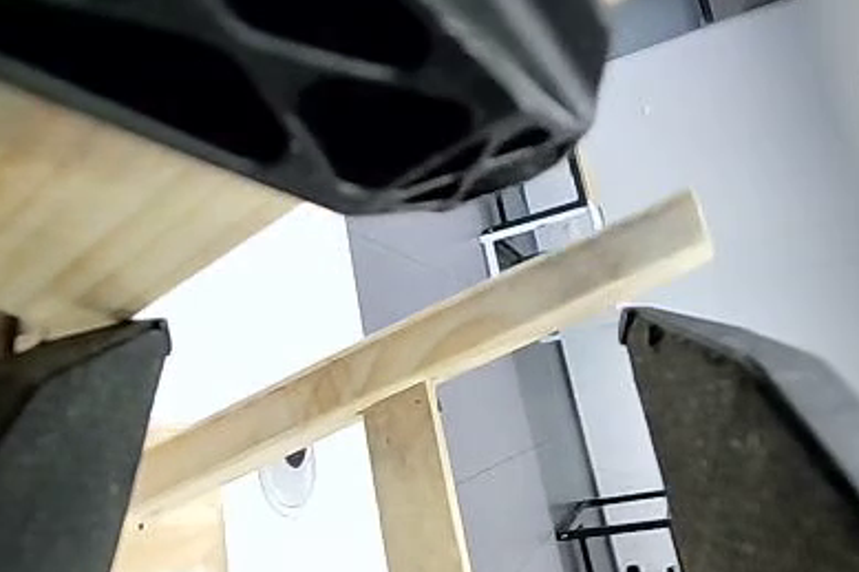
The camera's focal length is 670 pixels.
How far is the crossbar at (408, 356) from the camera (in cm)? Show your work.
Actual span ≈ 1.4 cm
Opposite edges: (394, 325), (421, 383)
Apparent span = √((421 - 394)² + (383 - 325)²) = 64 px
Distance from the camera = focal length × actual span / apparent span = 670 × 1.4 / 64 = 14.7 cm
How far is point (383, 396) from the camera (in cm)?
15.0
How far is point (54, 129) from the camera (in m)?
0.065
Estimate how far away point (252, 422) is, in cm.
15.9
